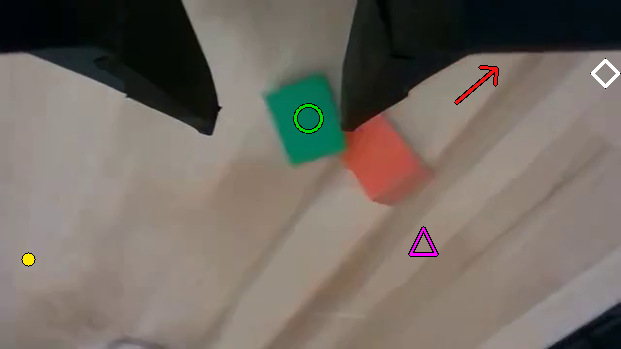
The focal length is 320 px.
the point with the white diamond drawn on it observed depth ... 15.4 centimeters
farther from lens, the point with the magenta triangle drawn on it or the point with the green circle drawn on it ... The point with the magenta triangle drawn on it
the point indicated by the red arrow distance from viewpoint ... 15.4 centimeters
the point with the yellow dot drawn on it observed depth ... 22.1 centimeters
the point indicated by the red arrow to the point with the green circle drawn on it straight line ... 9.6 centimeters
